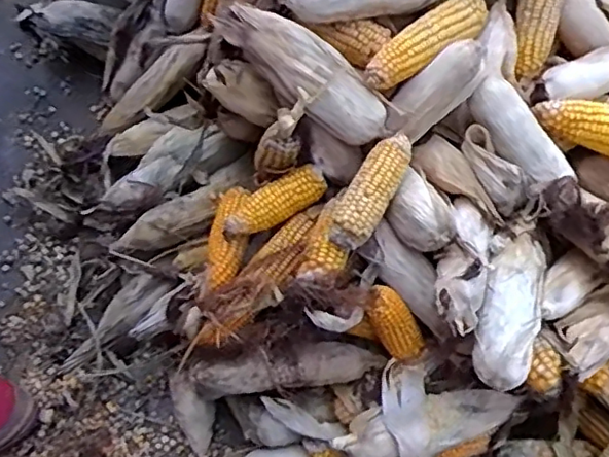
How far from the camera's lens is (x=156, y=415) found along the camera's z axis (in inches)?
29.82

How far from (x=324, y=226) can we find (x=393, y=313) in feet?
0.370

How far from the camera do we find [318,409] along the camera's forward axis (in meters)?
0.707

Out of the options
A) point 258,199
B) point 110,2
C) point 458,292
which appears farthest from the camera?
point 110,2

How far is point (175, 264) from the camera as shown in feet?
2.449

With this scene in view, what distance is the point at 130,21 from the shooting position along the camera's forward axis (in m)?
0.890

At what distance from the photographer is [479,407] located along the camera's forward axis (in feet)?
2.171

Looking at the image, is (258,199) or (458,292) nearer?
(458,292)

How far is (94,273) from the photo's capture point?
0.802 metres

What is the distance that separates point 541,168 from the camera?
0.629m

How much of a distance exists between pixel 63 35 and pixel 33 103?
0.113 meters

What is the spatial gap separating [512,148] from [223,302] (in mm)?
336

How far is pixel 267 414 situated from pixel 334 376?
0.087m

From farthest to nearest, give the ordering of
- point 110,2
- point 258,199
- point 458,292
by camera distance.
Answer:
1. point 110,2
2. point 258,199
3. point 458,292

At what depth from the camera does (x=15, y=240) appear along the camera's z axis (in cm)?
83.7

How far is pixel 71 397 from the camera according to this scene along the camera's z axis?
2.416 feet

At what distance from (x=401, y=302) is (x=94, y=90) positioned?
605 mm

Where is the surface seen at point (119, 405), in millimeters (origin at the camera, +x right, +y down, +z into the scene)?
(-224, 214, 751)

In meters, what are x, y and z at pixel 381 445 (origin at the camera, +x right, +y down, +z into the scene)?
(0.080, 0.226, 0.647)

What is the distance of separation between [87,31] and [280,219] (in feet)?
1.559

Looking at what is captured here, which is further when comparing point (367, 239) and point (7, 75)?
point (7, 75)

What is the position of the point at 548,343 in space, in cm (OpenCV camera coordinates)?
(24.5, 11.5, 62.0)

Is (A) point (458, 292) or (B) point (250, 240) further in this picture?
(B) point (250, 240)
